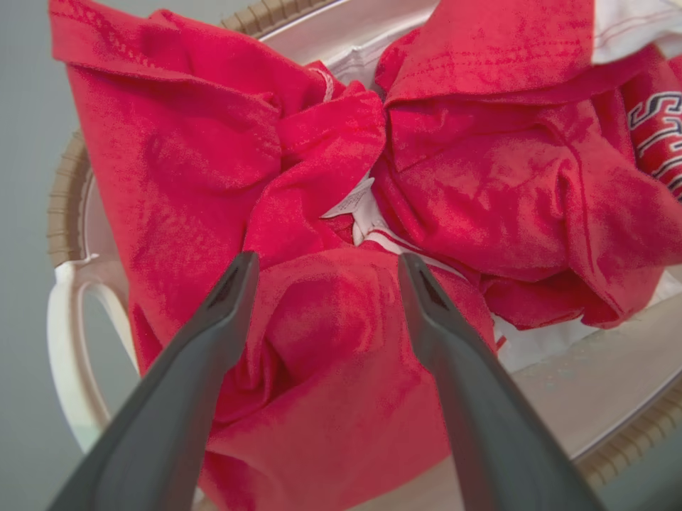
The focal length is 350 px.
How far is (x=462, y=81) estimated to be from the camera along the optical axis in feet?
0.495

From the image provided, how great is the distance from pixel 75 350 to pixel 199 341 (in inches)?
2.54

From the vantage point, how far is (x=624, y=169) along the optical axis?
12.9 cm

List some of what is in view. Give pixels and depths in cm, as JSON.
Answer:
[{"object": "clothing", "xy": [183, 177], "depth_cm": 12.1}, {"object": "basket", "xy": [673, 411], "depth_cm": 13.8}]

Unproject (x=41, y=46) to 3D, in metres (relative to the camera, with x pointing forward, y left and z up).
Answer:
(0.270, 0.261, 0.183)

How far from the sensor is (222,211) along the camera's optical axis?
5.51 inches

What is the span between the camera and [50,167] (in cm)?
26.8

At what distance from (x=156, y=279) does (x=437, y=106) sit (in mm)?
143

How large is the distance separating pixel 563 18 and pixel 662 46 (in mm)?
37

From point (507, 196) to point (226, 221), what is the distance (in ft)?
0.392

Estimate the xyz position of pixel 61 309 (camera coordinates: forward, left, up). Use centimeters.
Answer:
(10.9, 9.4, -1.8)

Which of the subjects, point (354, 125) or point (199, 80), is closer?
point (199, 80)

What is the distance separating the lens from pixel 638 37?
0.416 ft

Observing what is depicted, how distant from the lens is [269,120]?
0.455 ft

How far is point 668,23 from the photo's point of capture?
0.123 meters

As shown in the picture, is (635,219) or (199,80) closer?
(199,80)

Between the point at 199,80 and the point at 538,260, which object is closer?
the point at 199,80

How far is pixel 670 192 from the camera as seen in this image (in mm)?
132
